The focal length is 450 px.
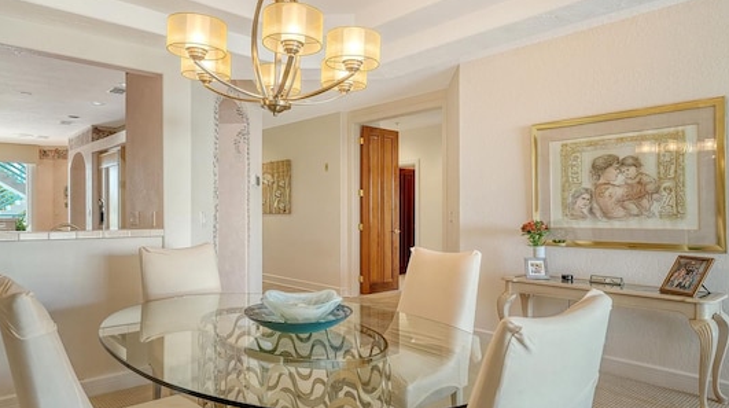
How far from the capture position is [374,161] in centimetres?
608

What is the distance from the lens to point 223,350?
1782 mm

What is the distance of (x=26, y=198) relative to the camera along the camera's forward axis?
9.18 meters

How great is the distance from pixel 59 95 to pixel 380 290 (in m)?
4.75

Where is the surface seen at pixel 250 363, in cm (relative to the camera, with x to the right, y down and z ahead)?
(-42, 59, 164)

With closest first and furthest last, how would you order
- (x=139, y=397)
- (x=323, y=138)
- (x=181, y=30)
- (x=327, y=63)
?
(x=181, y=30)
(x=327, y=63)
(x=139, y=397)
(x=323, y=138)

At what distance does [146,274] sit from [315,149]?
391 cm

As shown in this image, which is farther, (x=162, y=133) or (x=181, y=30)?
(x=162, y=133)

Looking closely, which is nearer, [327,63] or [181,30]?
[181,30]

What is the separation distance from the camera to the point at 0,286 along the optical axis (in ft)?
4.06

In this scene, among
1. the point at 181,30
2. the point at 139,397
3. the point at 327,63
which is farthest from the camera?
the point at 139,397

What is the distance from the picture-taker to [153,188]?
336 cm

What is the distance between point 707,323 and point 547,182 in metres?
1.39

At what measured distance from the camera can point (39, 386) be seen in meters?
1.04

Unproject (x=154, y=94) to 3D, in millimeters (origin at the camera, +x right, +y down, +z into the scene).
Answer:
(-1572, -819, 3368)

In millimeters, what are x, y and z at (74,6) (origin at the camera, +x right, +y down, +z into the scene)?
(-1716, -1168, 2665)

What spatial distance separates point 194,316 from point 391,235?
428 centimetres

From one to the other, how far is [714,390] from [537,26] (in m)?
2.51

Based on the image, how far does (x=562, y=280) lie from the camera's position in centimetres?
323

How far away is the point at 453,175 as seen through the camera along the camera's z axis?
4363 millimetres

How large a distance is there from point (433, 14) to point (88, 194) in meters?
6.63

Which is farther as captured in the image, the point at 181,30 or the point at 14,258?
the point at 14,258

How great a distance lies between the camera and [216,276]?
2900 millimetres
